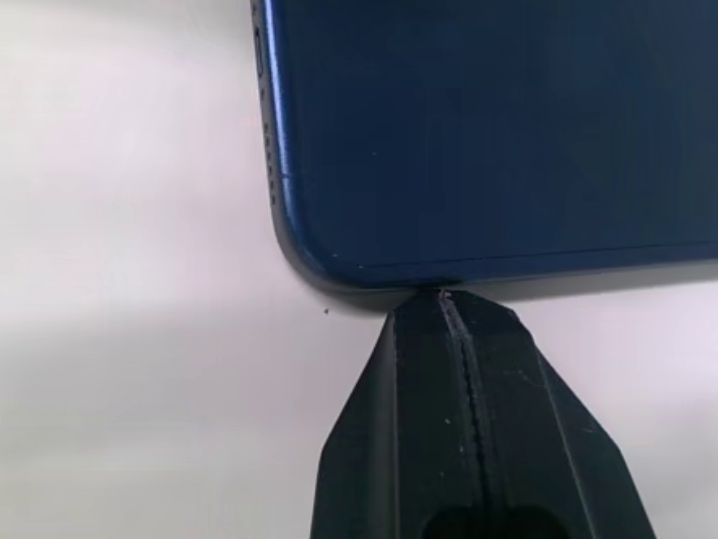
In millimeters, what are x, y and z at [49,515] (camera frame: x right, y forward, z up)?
(-40, 85, -32)

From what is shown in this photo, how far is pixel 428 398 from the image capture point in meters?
0.065

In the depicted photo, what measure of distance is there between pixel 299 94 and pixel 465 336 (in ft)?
0.137

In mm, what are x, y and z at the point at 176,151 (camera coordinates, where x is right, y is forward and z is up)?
(-28, 99, 18)

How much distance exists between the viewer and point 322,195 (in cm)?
8.9

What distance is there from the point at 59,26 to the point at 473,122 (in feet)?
0.209

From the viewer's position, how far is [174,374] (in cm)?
9.2

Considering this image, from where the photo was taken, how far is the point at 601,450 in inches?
2.44

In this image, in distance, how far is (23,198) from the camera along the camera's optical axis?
9.1 centimetres

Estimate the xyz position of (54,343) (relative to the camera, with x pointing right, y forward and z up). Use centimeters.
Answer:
(-4.2, 8.9, -1.0)

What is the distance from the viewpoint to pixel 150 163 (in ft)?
0.319

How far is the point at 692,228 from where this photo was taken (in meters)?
0.114

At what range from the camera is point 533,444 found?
61 millimetres

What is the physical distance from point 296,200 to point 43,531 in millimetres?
54

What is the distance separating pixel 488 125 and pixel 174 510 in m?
0.072

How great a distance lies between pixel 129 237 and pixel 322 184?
0.097 feet

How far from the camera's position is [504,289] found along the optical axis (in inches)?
4.20

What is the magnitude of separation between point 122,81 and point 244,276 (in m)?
0.035
